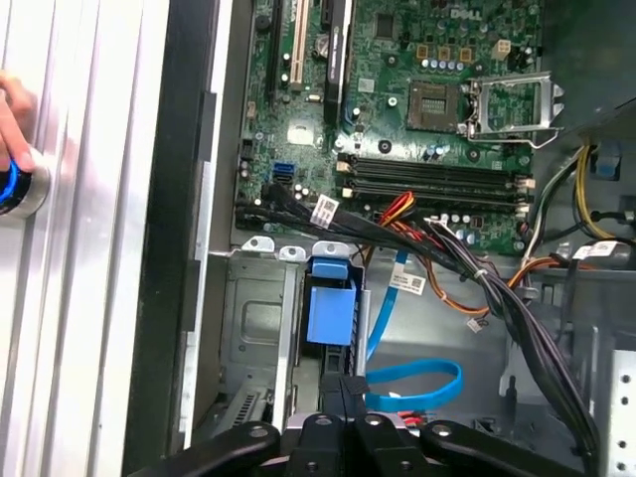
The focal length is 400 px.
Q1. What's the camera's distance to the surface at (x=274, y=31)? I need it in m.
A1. 0.331

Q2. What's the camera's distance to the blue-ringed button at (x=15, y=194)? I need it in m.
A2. 0.329

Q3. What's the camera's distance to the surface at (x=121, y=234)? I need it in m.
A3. 0.354

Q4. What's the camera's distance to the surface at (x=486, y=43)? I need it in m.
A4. 0.340

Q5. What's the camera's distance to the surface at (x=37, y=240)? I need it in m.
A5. 0.353

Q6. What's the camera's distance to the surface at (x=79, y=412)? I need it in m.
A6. 0.348

